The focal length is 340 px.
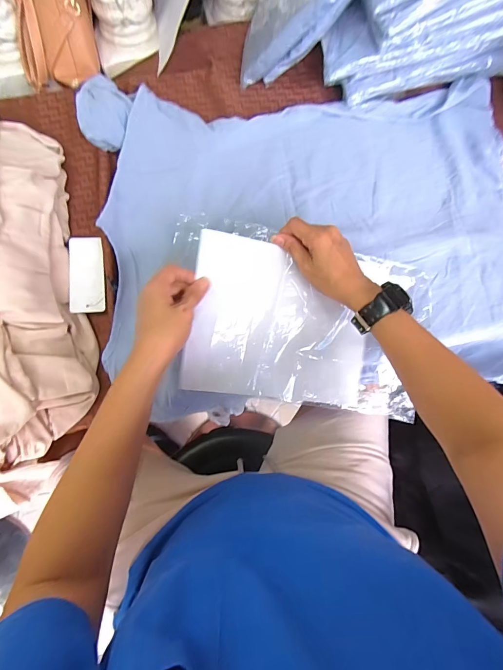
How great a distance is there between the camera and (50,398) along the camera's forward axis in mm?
422

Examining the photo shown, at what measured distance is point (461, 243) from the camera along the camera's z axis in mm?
526

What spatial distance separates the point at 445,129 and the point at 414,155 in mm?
69

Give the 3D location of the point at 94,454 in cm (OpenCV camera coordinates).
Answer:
(-15.0, 11.4, 32.4)

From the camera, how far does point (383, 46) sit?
0.474 metres

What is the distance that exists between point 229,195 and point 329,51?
0.260 metres

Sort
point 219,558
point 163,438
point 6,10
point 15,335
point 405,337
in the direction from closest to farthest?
point 219,558
point 405,337
point 15,335
point 6,10
point 163,438

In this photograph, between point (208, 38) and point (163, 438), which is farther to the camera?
point (163, 438)

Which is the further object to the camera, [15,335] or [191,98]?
[191,98]

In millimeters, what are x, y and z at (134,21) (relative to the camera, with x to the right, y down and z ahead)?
(-195, -523, 566)

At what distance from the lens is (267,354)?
46.1cm

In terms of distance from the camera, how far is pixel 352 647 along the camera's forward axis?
0.675 ft

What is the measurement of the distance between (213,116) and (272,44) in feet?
0.432

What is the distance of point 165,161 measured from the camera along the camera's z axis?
1.740 feet

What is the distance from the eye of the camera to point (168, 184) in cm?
53.3

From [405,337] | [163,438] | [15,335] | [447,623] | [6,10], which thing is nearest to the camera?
[447,623]

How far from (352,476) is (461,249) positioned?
386 mm

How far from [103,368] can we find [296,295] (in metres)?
0.282

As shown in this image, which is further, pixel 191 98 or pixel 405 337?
pixel 191 98

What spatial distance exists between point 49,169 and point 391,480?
27.63 inches

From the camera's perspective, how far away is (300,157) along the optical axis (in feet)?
1.812

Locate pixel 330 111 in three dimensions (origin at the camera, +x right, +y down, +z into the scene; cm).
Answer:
(13.3, -37.7, 57.3)

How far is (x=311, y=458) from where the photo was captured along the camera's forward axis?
0.533m
